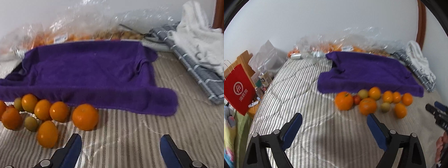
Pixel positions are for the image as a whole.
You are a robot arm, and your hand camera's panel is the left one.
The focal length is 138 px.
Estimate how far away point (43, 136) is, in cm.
16.2
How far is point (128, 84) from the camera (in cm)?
26.2
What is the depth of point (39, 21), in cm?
43.5
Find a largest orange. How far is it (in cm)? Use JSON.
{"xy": [85, 116], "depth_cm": 18.5}
